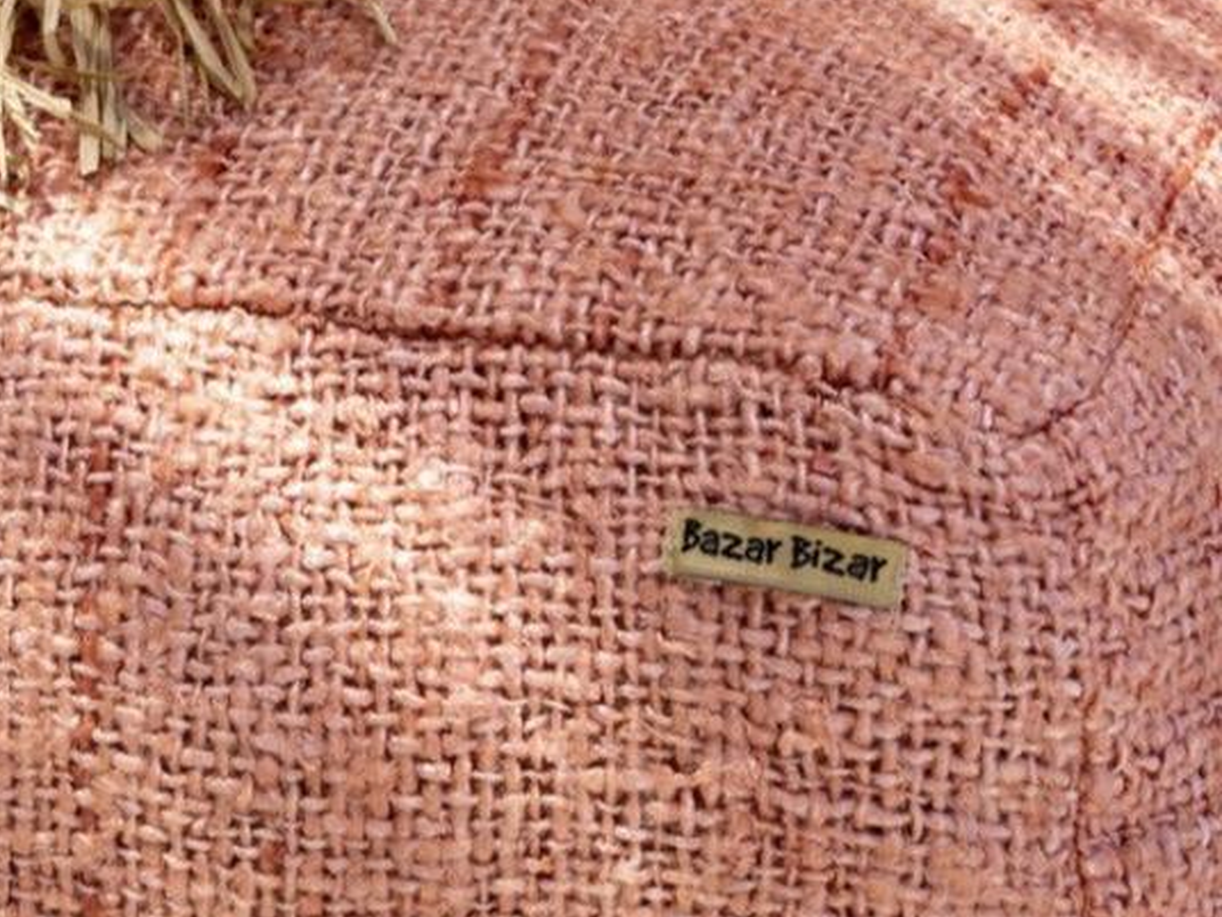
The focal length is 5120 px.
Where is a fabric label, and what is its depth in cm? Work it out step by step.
Position in the image: (785, 557)
Edges: (664, 537), (906, 575)
Size in pixels = √((906 − 664)² + (575 − 537)²) = 245 px
Physical size ≈ 5.4 cm
Distance from the camera = focal length × physical size ÷ size in pixels = 5120 × 5.4 ÷ 245 = 112.8 cm
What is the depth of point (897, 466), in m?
1.11
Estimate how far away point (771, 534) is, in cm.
112.1
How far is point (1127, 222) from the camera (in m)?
1.18
